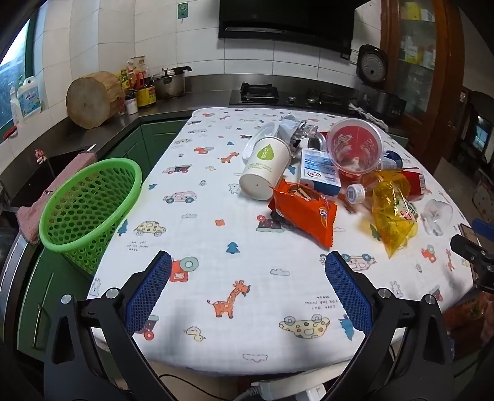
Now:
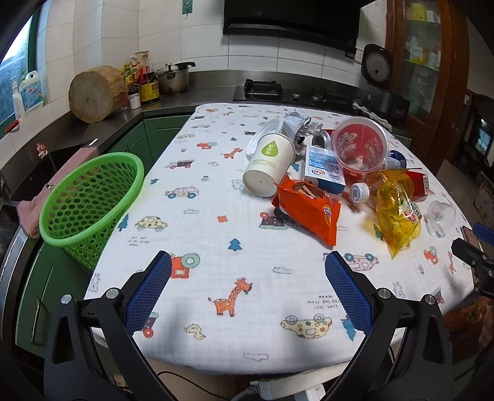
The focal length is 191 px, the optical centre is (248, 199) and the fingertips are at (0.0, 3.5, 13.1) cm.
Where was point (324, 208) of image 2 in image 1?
[320, 210]
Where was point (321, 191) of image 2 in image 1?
[317, 193]
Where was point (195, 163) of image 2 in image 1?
[192, 168]
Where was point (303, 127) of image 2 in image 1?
[298, 130]
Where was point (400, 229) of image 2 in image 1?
[397, 229]
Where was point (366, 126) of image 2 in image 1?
[361, 127]
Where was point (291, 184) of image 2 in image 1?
[287, 187]
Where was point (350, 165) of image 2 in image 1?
[346, 166]
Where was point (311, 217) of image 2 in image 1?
[307, 219]
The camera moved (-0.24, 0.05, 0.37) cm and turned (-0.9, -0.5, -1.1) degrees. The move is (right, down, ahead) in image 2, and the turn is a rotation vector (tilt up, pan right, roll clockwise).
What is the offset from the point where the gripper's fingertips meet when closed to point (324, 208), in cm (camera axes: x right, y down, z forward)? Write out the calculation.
In image 1: (320, 210)
Lens distortion: small
Without the rotation = (320, 210) rotated by (0.9, 0.5, 1.1) degrees = (322, 208)
Disparity in x = 322 - 324 = -2 px, too small to triangulate
Depth ≈ 22.3 cm
Right of the camera ≈ 9.3 cm
Down from the camera ≈ 1.1 cm
From the fingertips = (right, down, depth) - fingertips = (9.3, 1.1, 22.3) - (0.0, 3.5, 13.1) = (9.3, -2.4, 9.2) cm
If I closed now, would that point be between the fingertips? no
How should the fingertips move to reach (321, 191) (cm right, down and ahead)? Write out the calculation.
In image 1: (317, 193)
Lens distortion: small
Without the rotation = (317, 193) rotated by (0.9, 0.5, 1.1) degrees = (319, 191)
Disparity in x = 319 - 321 = -2 px, too small to triangulate
Depth ≈ 25.1 cm
Right of the camera ≈ 10.1 cm
Down from the camera ≈ -1.1 cm
From the fingertips = (right, down, depth) - fingertips = (10.1, -1.1, 25.1) - (0.0, 3.5, 13.1) = (10.1, -4.6, 12.0) cm
If I closed now, would that point be between the fingertips? no
